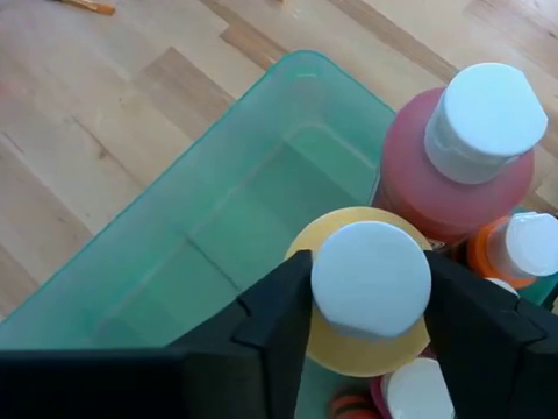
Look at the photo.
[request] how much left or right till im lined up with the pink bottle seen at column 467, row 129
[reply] 0.8 in right
